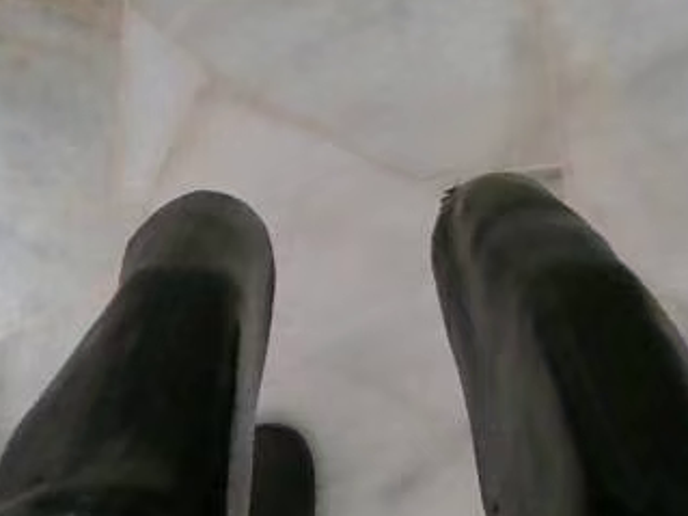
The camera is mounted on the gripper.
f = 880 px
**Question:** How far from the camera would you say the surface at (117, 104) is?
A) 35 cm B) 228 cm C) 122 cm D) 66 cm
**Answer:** D)

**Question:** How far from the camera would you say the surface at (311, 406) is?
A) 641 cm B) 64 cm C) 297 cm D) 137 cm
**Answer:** B)

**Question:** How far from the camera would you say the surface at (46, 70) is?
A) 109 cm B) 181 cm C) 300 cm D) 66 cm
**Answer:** D)

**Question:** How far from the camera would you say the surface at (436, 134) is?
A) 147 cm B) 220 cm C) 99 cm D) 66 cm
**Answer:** D)

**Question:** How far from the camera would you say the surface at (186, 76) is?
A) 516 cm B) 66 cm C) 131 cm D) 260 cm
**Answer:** B)

